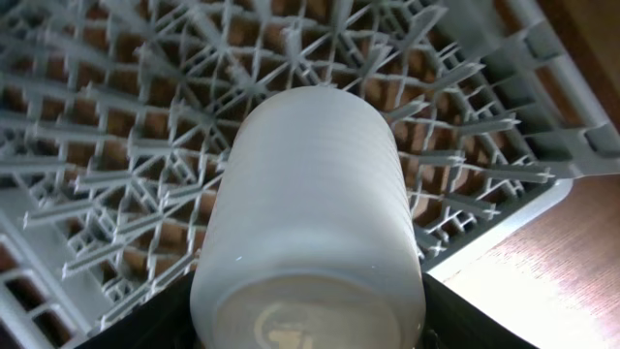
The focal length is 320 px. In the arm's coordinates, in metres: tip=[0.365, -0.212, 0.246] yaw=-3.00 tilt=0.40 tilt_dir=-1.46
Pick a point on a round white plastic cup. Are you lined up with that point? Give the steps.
Round white plastic cup: at (306, 284)
Going straight down, the gripper lands at: (306, 289)
Gap right in the image: about 0.000 m
Gap up in the image: about 0.011 m
Image right, in the arm's axes = (cos(yaw), sin(yaw)) = (cos(-3.00), sin(-3.00)) = (-0.990, -0.141)
Image up, in the arm's axes = (-sin(yaw), cos(yaw)) = (0.141, -0.990)
Move = gap right * image right + gap up * image up = 0.000 * (-0.990, -0.141) + 0.011 * (0.141, -0.990) = (0.002, -0.011) m
New position = tip + move = (0.365, -0.212) + (0.002, -0.011) = (0.367, -0.223) m
Length of the move = sqrt(0.002^2 + (-0.011)^2) = 0.011 m
Lined up (within 0.02 m)? 0.011 < 0.02, so yes
